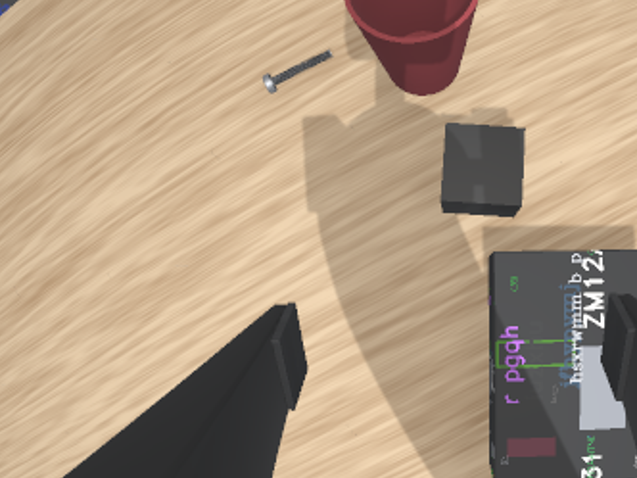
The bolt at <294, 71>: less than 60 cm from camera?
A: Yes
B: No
A

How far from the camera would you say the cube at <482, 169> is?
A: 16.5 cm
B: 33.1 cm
B

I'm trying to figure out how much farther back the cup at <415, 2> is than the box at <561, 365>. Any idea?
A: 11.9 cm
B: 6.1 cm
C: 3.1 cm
B

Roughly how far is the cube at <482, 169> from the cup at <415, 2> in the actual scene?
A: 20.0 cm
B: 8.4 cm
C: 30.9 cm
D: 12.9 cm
D

